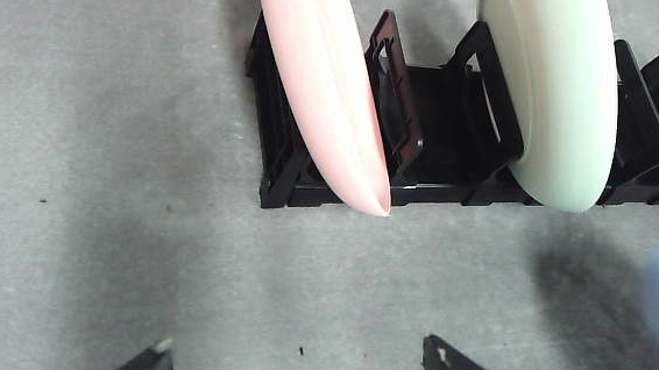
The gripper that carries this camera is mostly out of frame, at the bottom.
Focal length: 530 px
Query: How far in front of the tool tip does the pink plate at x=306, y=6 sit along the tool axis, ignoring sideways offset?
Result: Still 5.4 inches.
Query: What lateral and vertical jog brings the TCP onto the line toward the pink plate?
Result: Roughly 0.1 inches to the right and 3.2 inches up.
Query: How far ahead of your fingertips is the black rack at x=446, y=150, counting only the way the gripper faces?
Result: I'd say 11.6 inches.
